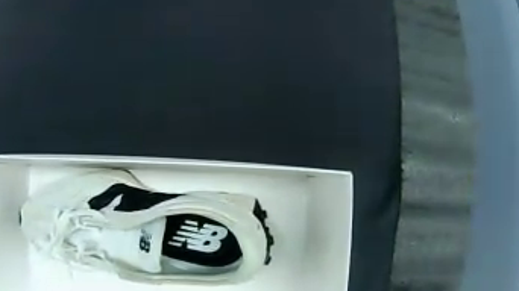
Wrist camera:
How much is the width of the shoe at (96,219)? Reply in plain English.
=> Close to 8.8 cm.
